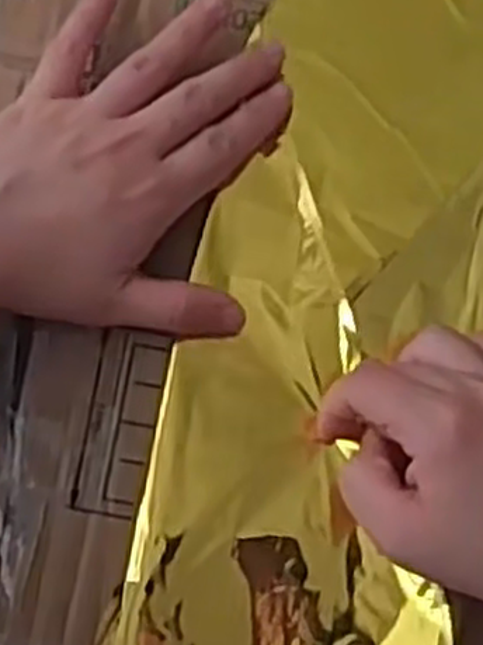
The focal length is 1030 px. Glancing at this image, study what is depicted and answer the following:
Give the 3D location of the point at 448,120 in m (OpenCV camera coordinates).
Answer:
(0.083, -0.081, 0.419)

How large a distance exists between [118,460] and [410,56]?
201 millimetres

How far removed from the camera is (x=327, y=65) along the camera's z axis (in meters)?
0.424

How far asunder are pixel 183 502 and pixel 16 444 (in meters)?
0.070

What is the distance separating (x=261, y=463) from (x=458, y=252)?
0.377 feet

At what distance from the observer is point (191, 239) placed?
0.407 m

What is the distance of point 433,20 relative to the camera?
429mm

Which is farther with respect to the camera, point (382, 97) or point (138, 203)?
point (382, 97)

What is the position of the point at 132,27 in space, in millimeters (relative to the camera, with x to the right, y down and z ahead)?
(-44, -119, 428)

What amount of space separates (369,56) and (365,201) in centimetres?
6.1

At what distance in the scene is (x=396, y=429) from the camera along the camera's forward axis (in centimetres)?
36.0

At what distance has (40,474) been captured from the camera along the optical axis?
15.71 inches

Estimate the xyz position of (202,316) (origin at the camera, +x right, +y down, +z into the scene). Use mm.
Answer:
(-14, -2, 385)

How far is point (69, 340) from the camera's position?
1.333 ft

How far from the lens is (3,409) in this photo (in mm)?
403

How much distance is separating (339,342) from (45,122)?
5.45 inches

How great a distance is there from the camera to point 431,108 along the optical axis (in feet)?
1.378

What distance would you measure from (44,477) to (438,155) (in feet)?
0.661

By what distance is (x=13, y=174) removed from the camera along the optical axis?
1.216 ft

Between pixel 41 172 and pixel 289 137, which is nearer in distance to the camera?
pixel 41 172
